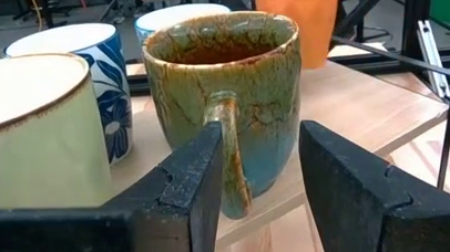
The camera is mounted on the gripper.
If the hand keeps moving straight where it points, how far until the fingertips are level with the brown mug near (224, 112)? Measure in cm. Number only. Answer: 6.0
Is the robot's tool lined up with the brown mug near (224, 112), allowing 4 centimetres of error? Yes or no? Answer: Yes.
